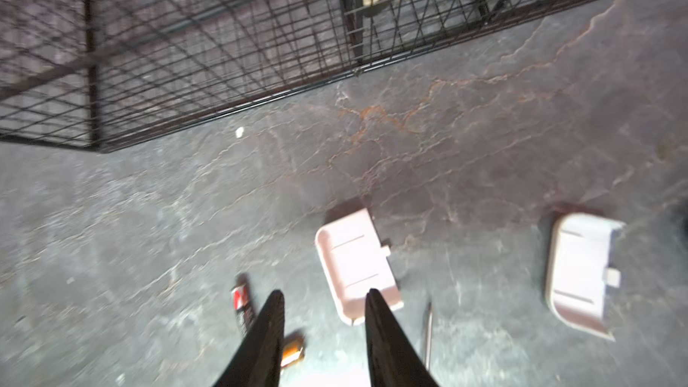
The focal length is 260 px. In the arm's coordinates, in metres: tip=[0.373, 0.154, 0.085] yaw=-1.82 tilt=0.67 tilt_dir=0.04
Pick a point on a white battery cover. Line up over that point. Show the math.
White battery cover: at (356, 261)
Where the gripper would land: (342, 265)
Offset right in the picture ≈ 0.010 m
Offset up in the picture ≈ 0.002 m
Picture right, in the arm's axes = (cos(yaw), sin(yaw)) = (cos(-1.82), sin(-1.82)) = (-0.247, -0.969)
Picture up, in the arm's axes = (-sin(yaw), cos(yaw)) = (0.969, -0.247)
Move = offset right * picture right + offset up * picture up = 0.010 * (-0.247, -0.969) + 0.002 * (0.969, -0.247) = (-0.001, -0.010) m
Target = tip + move = (0.373, 0.154) + (-0.001, -0.010) = (0.372, 0.144) m
Distance to move = sqrt((-0.001)^2 + (-0.010)^2) = 0.010 m
Already lined up (within 0.02 m)? 0.010 < 0.02, so yes
